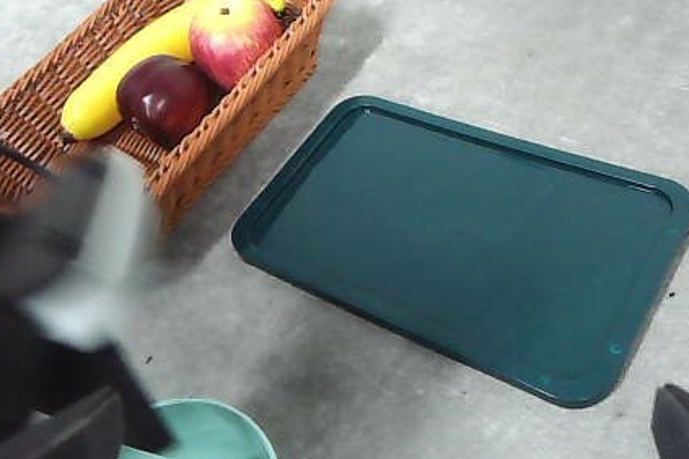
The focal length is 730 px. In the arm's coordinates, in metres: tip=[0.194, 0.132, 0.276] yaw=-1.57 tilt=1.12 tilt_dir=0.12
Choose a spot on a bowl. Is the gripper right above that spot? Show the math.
Bowl: at (191, 435)
Where the gripper would land: below the picture
Gap right in the picture ≈ -0.156 m
Gap up in the picture ≈ 0.116 m
Picture right, in the arm's axes = (cos(yaw), sin(yaw)) = (cos(-1.57), sin(-1.57)) = (0.001, -1.000)
Picture up, in the arm's axes = (-sin(yaw), cos(yaw)) = (1.000, 0.001)
Move = gap right * picture right + gap up * picture up = -0.156 * (0.001, -1.000) + 0.116 * (1.000, 0.001) = (0.116, 0.156) m
New position = tip + move = (0.194, 0.132) + (0.116, 0.156) = (0.310, 0.288) m
Length of the move = sqrt(0.116^2 + 0.156^2) = 0.194 m
Lined up (within 0.02 m)? 0.194 >= 0.02, so no
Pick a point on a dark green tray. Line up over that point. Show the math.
Dark green tray: at (473, 246)
Where the gripper would land: below the picture
Gap right in the picture ≈ -0.005 m
Gap up in the picture ≈ 0.240 m
Picture right, in the arm's axes = (cos(yaw), sin(yaw)) = (cos(-1.57), sin(-1.57)) = (0.001, -1.000)
Picture up, in the arm's axes = (-sin(yaw), cos(yaw)) = (1.000, 0.001)
Move = gap right * picture right + gap up * picture up = -0.005 * (0.001, -1.000) + 0.240 * (1.000, 0.001) = (0.240, 0.005) m
New position = tip + move = (0.194, 0.132) + (0.240, 0.005) = (0.434, 0.137) m
Length of the move = sqrt(0.240^2 + 0.005^2) = 0.240 m
Lined up before moving (within 0.02 m)? 0.240 >= 0.02, so no
